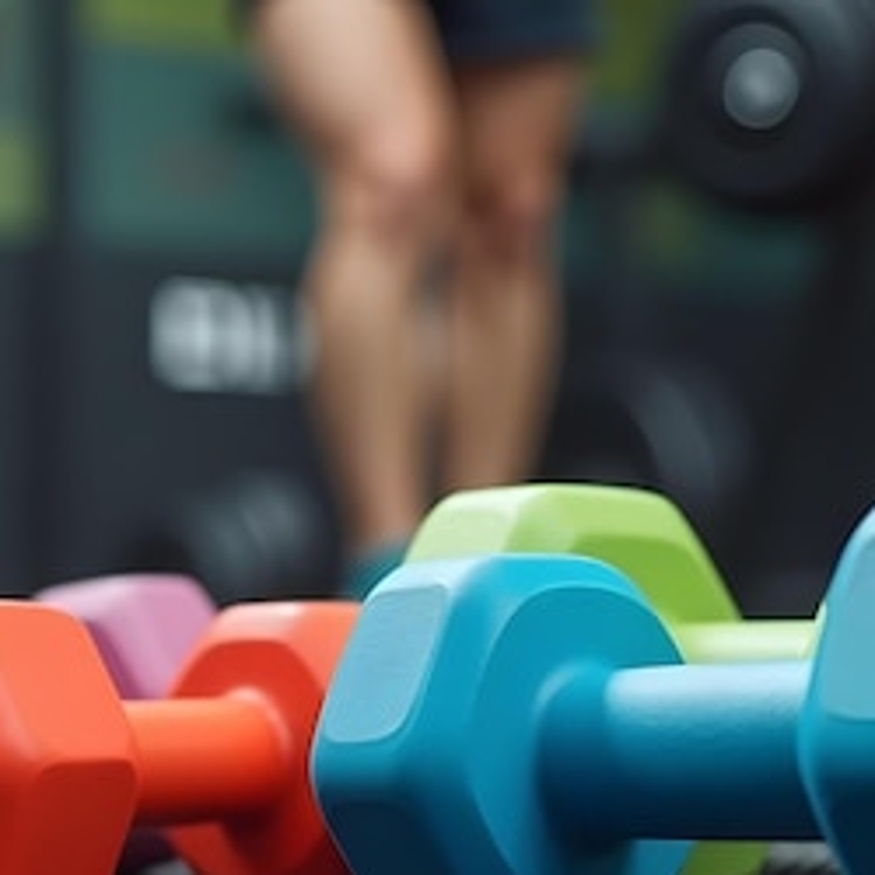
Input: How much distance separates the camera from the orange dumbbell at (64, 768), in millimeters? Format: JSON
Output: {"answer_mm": 982}
